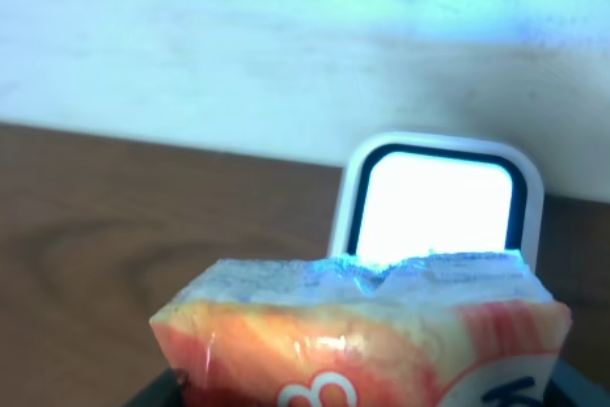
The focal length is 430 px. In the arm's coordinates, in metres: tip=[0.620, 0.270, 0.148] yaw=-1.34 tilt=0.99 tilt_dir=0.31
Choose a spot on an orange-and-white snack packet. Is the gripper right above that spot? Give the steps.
Orange-and-white snack packet: pixel (368, 360)
Where the gripper would land: (350, 368)
Gap right in the picture ~ 0.007 m
Gap up in the picture ~ -0.006 m
Picture right, in the arm's axes = (cos(yaw), sin(yaw)) = (cos(-1.34), sin(-1.34)) = (0.229, -0.973)
Picture up, in the arm's axes = (-sin(yaw), cos(yaw)) = (0.973, 0.229)
Move = gap right * picture right + gap up * picture up = 0.007 * (0.229, -0.973) + (-0.006) * (0.973, 0.229) = (-0.004, -0.008) m
Target = tip + move = (0.620, 0.270) + (-0.004, -0.008) = (0.616, 0.262) m
Distance to move = sqrt((-0.004)**2 + (-0.008)**2) = 0.009 m
Lined up (within 0.02 m)? 0.009 < 0.02, so yes
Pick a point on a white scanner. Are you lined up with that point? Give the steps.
White scanner: pixel (440, 207)
Where the gripper would land: (350, 368)
Gap right in the picture ~ 0.031 m
Gap up in the picture ~ 0.080 m
Picture right, in the arm's axes = (cos(yaw), sin(yaw)) = (cos(-1.34), sin(-1.34)) = (0.229, -0.973)
Picture up, in the arm's axes = (-sin(yaw), cos(yaw)) = (0.973, 0.229)
Move = gap right * picture right + gap up * picture up = 0.031 * (0.229, -0.973) + 0.080 * (0.973, 0.229) = (0.085, -0.012) m
Target = tip + move = (0.620, 0.270) + (0.085, -0.012) = (0.705, 0.258) m
Distance to move = sqrt(0.085**2 + (-0.012)**2) = 0.086 m
Lined up (within 0.02 m)? 0.086 >= 0.02, so no
